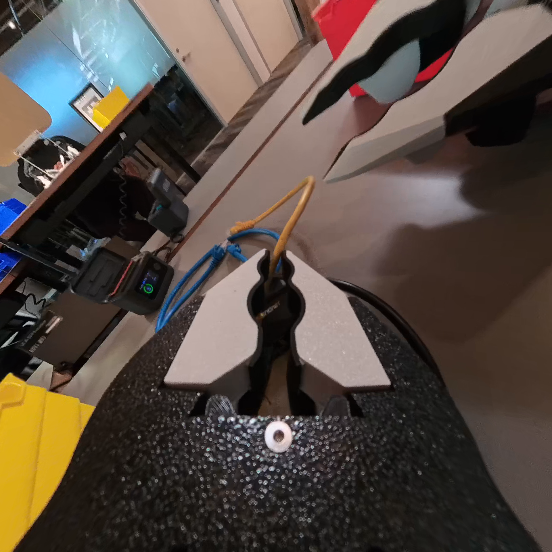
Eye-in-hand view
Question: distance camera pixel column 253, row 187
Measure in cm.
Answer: About 36.0cm

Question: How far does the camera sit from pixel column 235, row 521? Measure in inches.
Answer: About 1.5in

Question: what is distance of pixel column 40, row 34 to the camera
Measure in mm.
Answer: About 2360mm

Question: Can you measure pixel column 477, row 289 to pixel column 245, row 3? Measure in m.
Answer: About 5.116m

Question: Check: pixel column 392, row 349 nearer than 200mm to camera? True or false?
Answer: True

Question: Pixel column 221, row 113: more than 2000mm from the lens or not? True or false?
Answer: True

